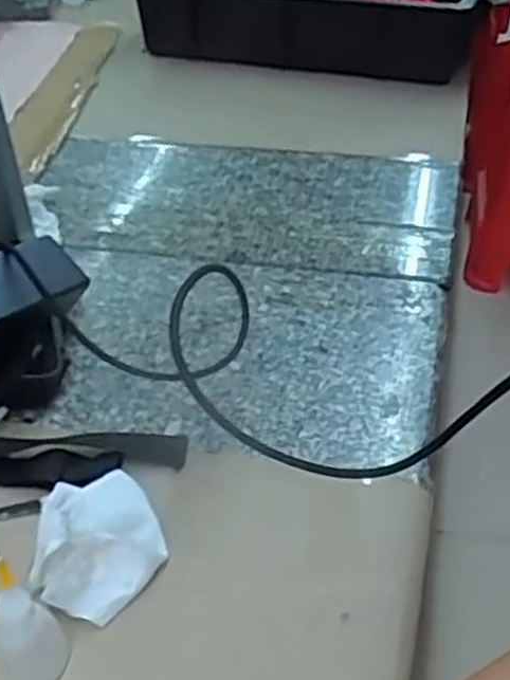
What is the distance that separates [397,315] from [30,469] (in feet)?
0.992

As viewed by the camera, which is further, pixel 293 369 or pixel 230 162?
pixel 230 162

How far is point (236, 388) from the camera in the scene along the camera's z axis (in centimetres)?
56.0

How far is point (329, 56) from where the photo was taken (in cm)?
110.1

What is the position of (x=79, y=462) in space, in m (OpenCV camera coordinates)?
(-0.109, 0.077, 0.486)

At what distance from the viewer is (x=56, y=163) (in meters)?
0.889

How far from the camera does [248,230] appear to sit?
29.83 inches

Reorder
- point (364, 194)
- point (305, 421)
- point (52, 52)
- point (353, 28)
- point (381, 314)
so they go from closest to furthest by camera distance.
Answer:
point (305, 421)
point (381, 314)
point (364, 194)
point (353, 28)
point (52, 52)

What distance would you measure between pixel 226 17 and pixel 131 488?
0.794 meters

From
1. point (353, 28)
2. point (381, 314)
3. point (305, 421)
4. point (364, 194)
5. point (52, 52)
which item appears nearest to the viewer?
point (305, 421)

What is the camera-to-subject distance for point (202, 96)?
1130 millimetres

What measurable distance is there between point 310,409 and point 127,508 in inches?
6.01

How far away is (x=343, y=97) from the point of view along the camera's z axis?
1.065m

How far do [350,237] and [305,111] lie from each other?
41.7cm

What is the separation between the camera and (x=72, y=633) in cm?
39.7

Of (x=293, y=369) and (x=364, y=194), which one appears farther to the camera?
(x=364, y=194)

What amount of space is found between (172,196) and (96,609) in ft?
1.658

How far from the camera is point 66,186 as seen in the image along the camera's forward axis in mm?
852

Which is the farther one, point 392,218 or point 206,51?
point 206,51

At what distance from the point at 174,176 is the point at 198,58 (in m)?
0.350

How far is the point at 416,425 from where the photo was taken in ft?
1.703

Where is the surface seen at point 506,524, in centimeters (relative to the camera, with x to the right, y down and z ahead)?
(44.1, 32.3, 133.7)

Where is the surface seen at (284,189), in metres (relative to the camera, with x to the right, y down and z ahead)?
(0.030, -0.149, 0.825)
